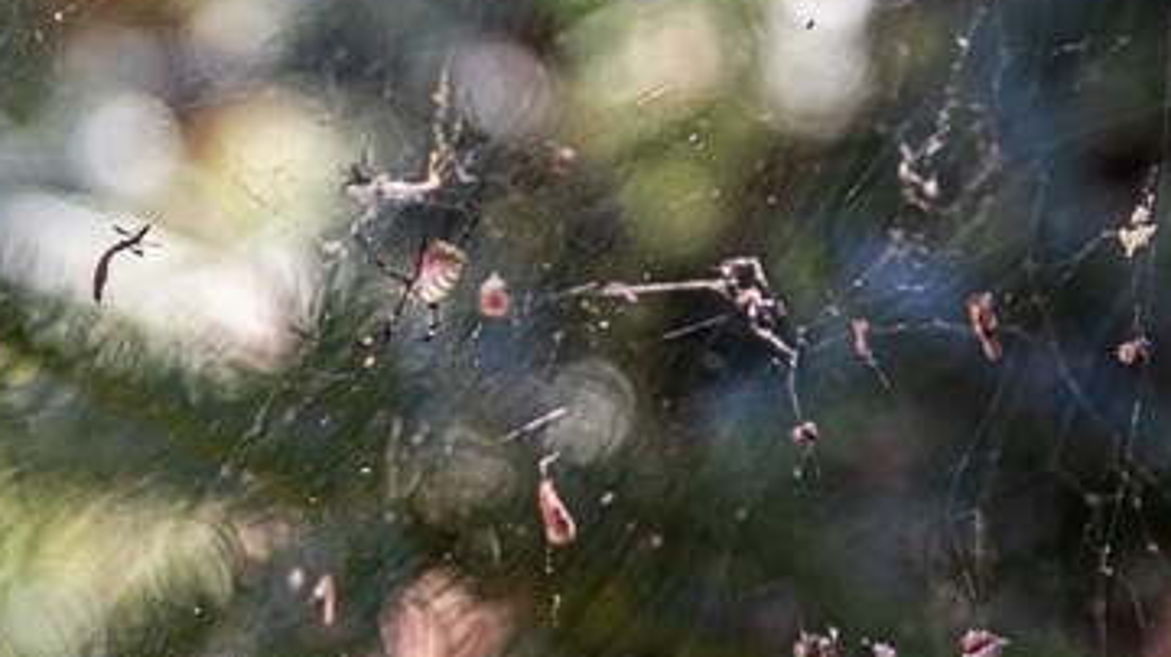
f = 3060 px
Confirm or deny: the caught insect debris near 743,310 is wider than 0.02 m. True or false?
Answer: False
